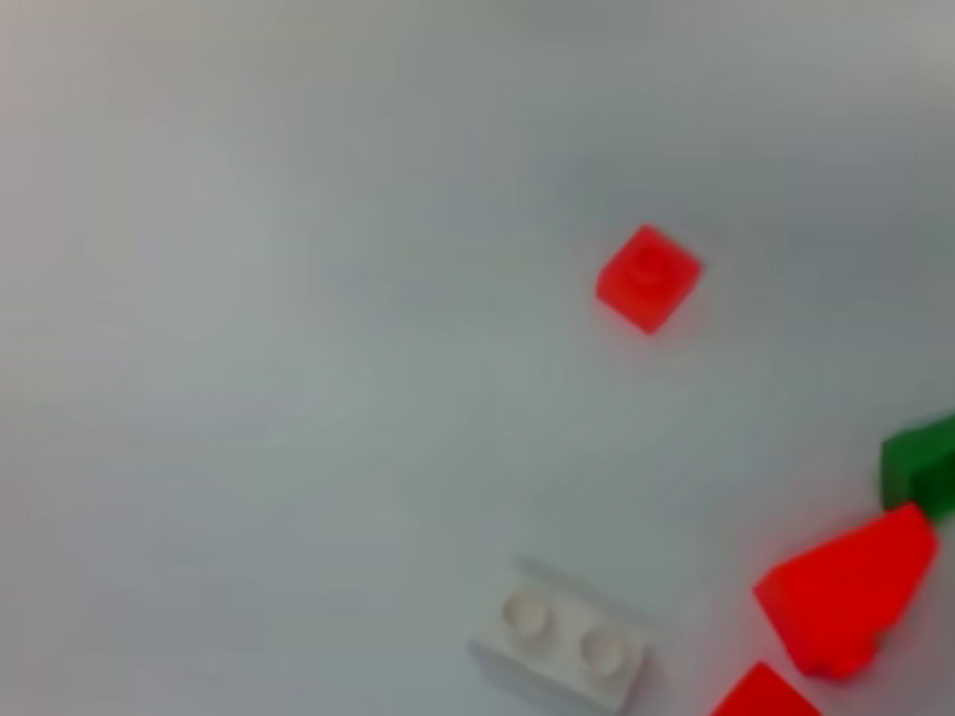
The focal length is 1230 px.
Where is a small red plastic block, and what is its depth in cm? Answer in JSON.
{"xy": [645, 280], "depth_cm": 25.6}
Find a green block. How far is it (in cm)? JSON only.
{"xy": [949, 464], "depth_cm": 24.3}
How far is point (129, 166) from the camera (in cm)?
26.7
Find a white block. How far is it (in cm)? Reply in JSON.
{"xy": [547, 627], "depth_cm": 23.3}
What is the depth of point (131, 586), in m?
0.236
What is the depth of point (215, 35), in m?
0.279
